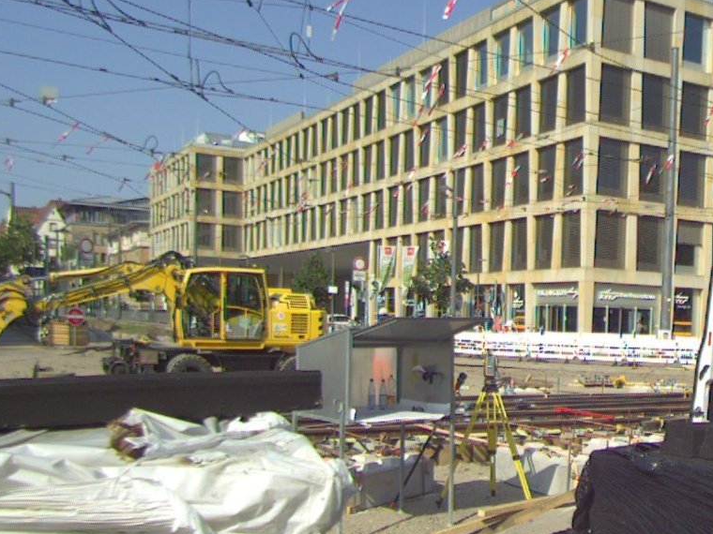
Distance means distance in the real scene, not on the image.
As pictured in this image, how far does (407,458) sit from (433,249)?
41.6 meters

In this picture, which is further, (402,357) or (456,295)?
(456,295)

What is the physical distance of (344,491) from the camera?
10.1 metres

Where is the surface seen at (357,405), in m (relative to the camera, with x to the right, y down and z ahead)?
(0.01, 1.37, 9.73)

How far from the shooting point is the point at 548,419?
14.9 m

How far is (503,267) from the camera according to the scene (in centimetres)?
5527

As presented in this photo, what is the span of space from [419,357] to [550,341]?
25.9 meters

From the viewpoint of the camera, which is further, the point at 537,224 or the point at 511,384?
the point at 537,224

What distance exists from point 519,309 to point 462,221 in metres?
9.29

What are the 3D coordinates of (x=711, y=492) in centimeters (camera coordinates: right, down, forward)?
(82, 50, 203)

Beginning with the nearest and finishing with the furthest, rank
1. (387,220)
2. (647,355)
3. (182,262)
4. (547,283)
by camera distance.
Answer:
(182,262) < (647,355) < (547,283) < (387,220)

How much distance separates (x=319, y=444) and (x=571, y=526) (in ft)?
21.5

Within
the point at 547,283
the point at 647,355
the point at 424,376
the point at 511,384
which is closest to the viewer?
the point at 424,376

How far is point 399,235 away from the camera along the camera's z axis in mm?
60267

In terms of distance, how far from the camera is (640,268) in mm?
49330

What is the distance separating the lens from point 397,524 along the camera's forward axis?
30.3ft

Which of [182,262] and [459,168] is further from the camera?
[459,168]

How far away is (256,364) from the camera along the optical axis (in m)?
25.8

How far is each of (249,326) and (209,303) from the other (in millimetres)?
1047

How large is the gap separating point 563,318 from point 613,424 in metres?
27.8

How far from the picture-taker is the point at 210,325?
23.5m

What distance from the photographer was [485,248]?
5838 cm

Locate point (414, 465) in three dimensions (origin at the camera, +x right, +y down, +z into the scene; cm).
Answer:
(66, 226, 1100)
